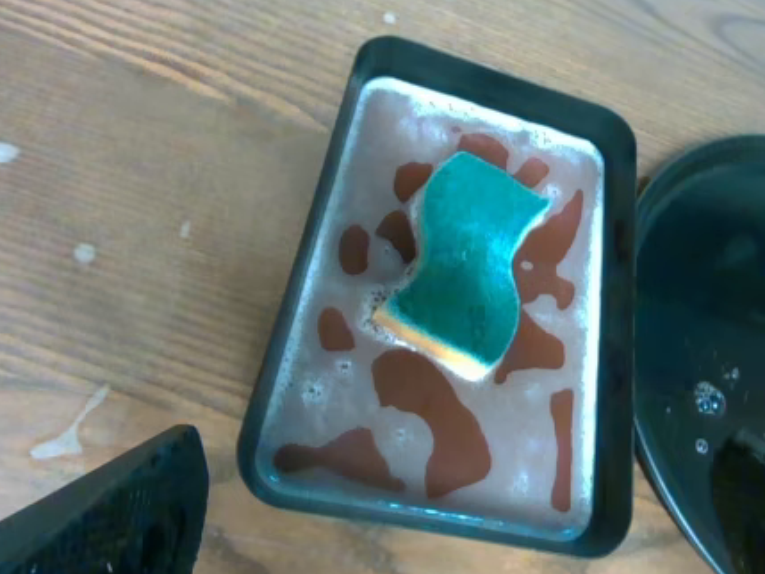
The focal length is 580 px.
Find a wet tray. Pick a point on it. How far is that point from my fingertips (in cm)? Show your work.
Where the fingertips would meet: pixel (454, 461), depth ≈ 9.5 cm
Wet tray: pixel (439, 416), depth ≈ 29.7 cm
Forward = object depth − fingertip depth = 29.7 − 9.5 = 20.2 cm
Right of the fingertips ≈ -1.0 cm
Down from the fingertips ≈ 4.8 cm
Total distance = √(forward² + right² + down²) = √(20.2² + (-1.0)² + 4.8²) = 20.8 cm
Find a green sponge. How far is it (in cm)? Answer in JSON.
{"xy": [450, 314], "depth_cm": 29.6}
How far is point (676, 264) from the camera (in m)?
0.39
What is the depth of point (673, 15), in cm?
50.7
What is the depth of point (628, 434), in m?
0.30
